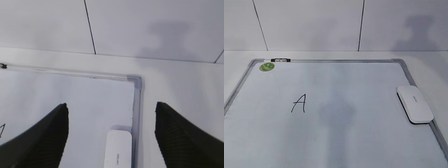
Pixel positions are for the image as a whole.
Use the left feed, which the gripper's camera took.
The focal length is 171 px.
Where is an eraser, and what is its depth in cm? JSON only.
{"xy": [118, 148], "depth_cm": 40.8}
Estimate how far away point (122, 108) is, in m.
0.491
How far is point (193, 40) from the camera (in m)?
0.499
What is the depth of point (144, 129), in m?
0.465
